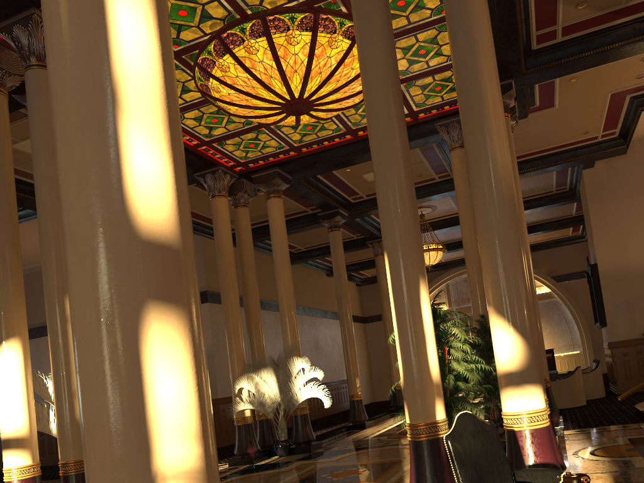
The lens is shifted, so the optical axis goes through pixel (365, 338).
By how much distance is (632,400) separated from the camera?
12117 mm

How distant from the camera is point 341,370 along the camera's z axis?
2400cm

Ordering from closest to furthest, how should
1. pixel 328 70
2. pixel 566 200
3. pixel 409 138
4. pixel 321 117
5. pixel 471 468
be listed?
1. pixel 471 468
2. pixel 328 70
3. pixel 321 117
4. pixel 409 138
5. pixel 566 200

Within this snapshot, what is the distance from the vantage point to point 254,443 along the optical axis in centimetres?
1066

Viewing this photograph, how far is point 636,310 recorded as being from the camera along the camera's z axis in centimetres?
1384

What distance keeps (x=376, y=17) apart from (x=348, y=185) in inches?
356

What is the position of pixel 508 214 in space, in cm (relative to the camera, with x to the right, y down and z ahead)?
(116, -101, 446)

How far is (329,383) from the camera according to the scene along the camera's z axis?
882 inches

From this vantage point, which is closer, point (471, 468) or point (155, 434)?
point (155, 434)

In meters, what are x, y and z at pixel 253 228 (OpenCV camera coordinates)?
(-3.35, -3.27, 16.23)

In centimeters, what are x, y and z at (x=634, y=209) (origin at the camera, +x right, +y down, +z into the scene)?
(681, -330, 1390)

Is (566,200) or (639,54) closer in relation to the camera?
(639,54)

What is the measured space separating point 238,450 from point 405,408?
664 cm

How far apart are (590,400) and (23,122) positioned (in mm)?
12909

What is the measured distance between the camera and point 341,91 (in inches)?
327

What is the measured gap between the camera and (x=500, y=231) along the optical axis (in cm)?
444

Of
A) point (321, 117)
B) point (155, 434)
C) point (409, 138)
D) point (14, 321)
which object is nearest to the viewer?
point (155, 434)

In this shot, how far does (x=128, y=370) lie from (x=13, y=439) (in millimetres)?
5885

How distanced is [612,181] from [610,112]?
8.99 feet

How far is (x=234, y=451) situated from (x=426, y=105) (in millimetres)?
7460

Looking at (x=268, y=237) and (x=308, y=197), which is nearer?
(x=308, y=197)

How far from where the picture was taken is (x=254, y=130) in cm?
1005

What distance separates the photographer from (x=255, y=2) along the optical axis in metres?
6.82
